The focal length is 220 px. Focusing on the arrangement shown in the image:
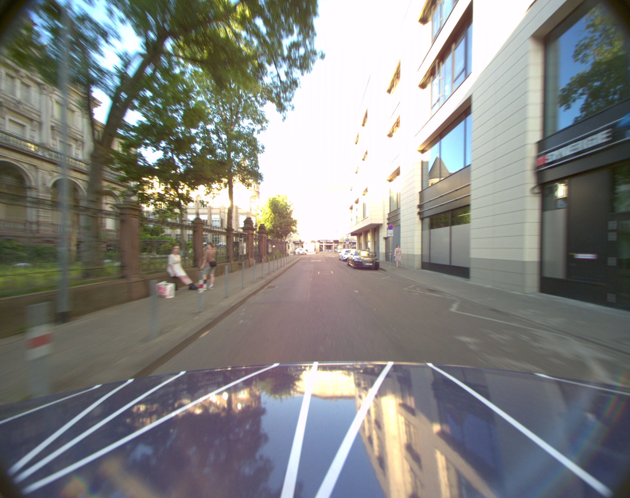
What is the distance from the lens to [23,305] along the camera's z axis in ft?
12.2

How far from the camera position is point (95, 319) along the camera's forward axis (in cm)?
470

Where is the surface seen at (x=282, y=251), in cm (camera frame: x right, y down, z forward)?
(-478, -3, 3113)

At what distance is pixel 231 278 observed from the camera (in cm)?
1120

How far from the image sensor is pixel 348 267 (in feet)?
61.2

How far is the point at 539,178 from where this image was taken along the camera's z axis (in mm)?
7014

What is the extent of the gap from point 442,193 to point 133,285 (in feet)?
46.6

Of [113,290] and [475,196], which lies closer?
[113,290]

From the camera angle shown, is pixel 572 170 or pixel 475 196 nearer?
pixel 572 170

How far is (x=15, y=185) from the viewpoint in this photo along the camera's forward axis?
18141mm

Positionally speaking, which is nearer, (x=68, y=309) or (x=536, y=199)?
(x=68, y=309)

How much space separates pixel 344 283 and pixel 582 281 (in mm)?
7381

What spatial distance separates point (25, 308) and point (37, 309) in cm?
15

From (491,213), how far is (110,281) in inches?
492

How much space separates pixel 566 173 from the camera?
20.7ft

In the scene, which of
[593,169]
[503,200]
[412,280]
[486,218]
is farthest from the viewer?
[412,280]

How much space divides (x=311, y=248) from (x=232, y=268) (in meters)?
51.3

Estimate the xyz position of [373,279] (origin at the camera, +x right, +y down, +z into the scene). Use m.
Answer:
(3.02, 1.48, 11.61)

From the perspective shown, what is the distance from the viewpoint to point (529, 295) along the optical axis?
725 cm

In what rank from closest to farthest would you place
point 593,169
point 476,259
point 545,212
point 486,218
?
point 593,169
point 545,212
point 486,218
point 476,259

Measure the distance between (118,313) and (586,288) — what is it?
39.2 ft

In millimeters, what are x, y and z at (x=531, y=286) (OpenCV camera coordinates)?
(7071, 1158, 7253)

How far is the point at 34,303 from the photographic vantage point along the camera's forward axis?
12.5 feet
